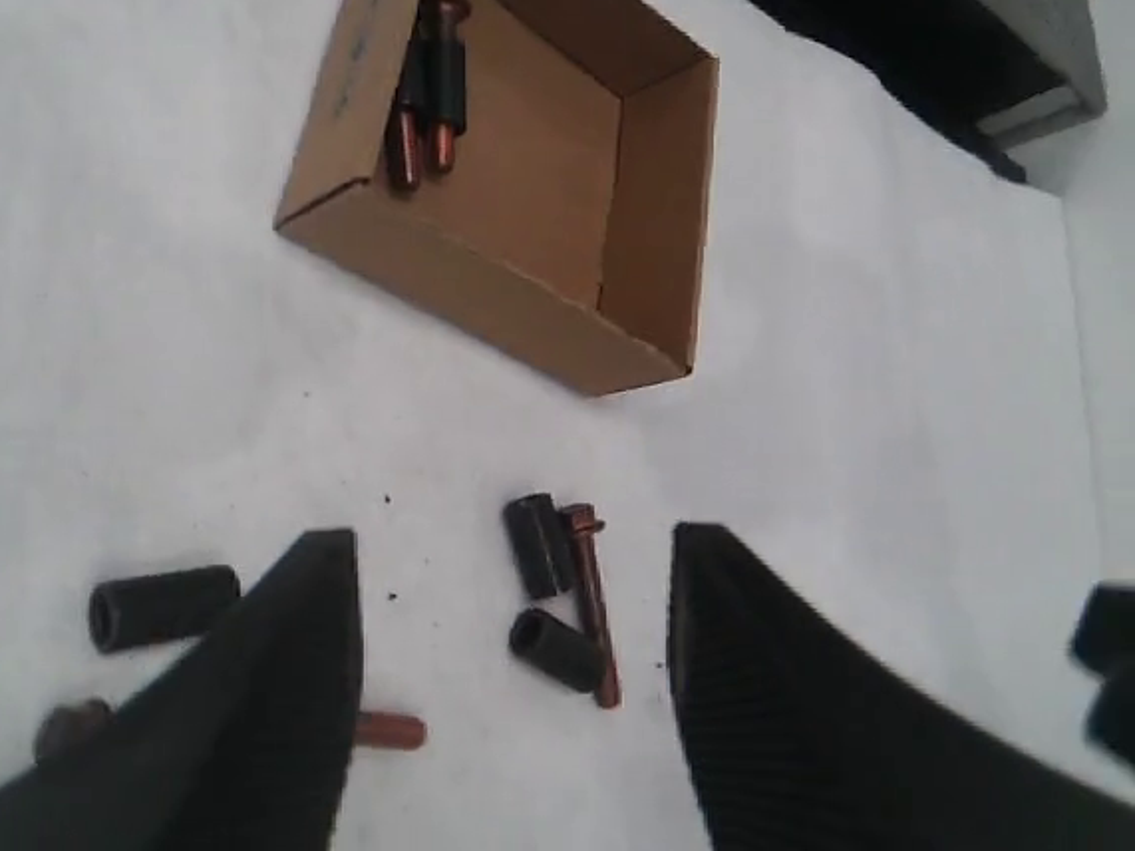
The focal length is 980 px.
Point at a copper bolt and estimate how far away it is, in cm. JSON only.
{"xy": [581, 517], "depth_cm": 35.7}
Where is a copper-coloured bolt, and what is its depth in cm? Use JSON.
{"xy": [448, 6], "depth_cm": 35.5}
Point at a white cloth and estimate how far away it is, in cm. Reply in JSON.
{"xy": [122, 384], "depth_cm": 26.5}
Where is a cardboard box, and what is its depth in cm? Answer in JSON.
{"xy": [563, 233], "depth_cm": 39.5}
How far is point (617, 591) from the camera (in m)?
0.378
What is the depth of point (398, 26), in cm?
29.5
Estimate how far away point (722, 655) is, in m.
0.095
